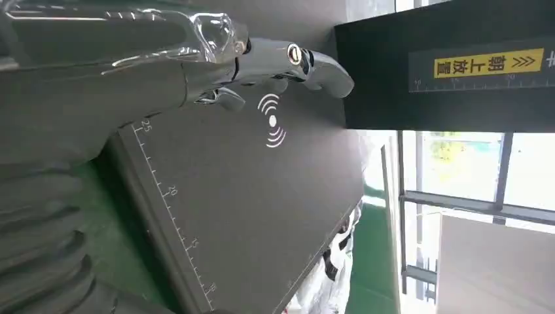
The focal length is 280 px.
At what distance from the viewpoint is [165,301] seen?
0.742ft

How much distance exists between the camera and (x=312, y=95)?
338 mm

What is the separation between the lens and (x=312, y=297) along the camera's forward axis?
0.397m
